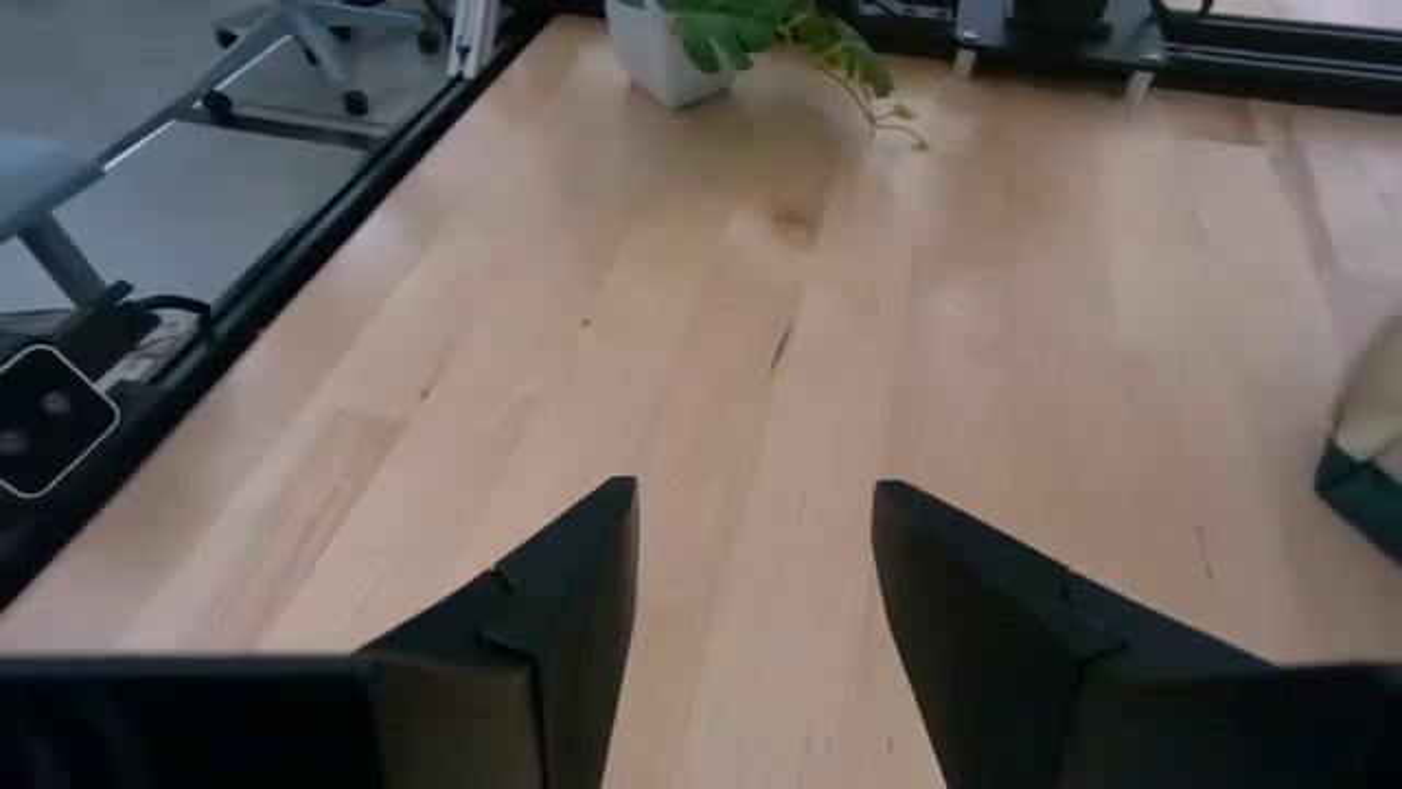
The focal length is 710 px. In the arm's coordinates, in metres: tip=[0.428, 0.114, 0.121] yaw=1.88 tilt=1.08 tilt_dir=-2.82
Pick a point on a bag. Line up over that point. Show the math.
Bag: at (1361, 463)
Where the gripper would land: (745, 746)
Gap right in the image ~ 0.218 m
Gap up in the image ~ 0.084 m
Image right, in the arm's axes = (cos(yaw), sin(yaw)) = (cos(1.88), sin(1.88)) = (-0.304, 0.953)
Image up, in the arm's axes = (-sin(yaw), cos(yaw)) = (-0.953, -0.304)
Move = gap right * image right + gap up * image up = 0.218 * (-0.304, 0.953) + 0.084 * (-0.953, -0.304) = (-0.146, 0.182) m
Goal = tip + move = (0.428, 0.114) + (-0.146, 0.182) = (0.282, 0.296) m
Distance to move = sqrt((-0.146)**2 + 0.182**2) = 0.233 m
Already lined up (within 0.02 m)? 0.233 >= 0.02, so no
